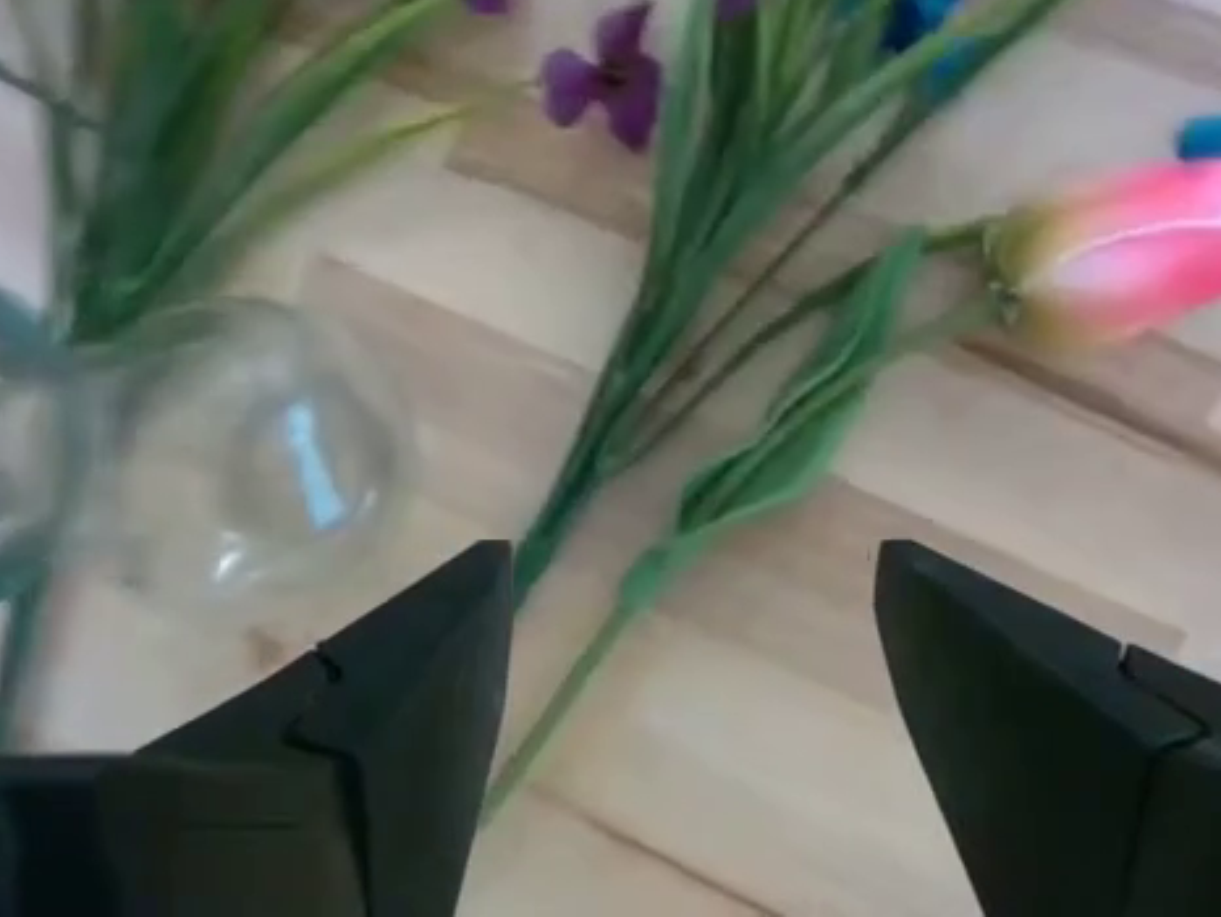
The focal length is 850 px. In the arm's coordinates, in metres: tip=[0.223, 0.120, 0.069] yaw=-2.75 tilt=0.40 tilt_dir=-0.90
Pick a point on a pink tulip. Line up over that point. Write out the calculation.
Pink tulip: at (1125, 250)
Spot straight below the gripper: (724, 529)
Error right in the image ≈ 0.075 m
Error up in the image ≈ 0.056 m
Image right, in the arm's axes = (cos(yaw), sin(yaw)) = (cos(-2.75), sin(-2.75)) = (-0.924, -0.382)
Image up, in the arm's axes = (-sin(yaw), cos(yaw)) = (0.382, -0.924)
Move = error right · image right + error up · image up = 0.075 · (-0.924, -0.382) + 0.056 · (0.382, -0.924) = (-0.048, -0.080) m
Goal = tip + move = (0.223, 0.120) + (-0.048, -0.080) = (0.175, 0.040) m
Length of the move = √((-0.048)² + (-0.080)²) = 0.093 m
Already lined up (within 0.02 m)? 0.093 ≥ 0.02, so no
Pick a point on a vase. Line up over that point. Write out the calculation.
Vase: at (145, 472)
Spot straight below the gripper: (724, 529)
Error right in the image ≈ -0.138 m
Error up in the image ≈ 0.012 m
Image right, in the arm's axes = (cos(yaw), sin(yaw)) = (cos(-2.75), sin(-2.75)) = (-0.924, -0.382)
Image up, in the arm's axes = (-sin(yaw), cos(yaw)) = (0.382, -0.924)
Move = error right · image right + error up · image up = -0.138 · (-0.924, -0.382) + 0.012 · (0.382, -0.924) = (0.132, 0.042) m
Goal = tip + move = (0.223, 0.120) + (0.132, 0.042) = (0.355, 0.162) m
Length of the move = √(0.132² + 0.042²) = 0.139 m
Already lined up (within 0.02 m)? 0.139 ≥ 0.02, so no
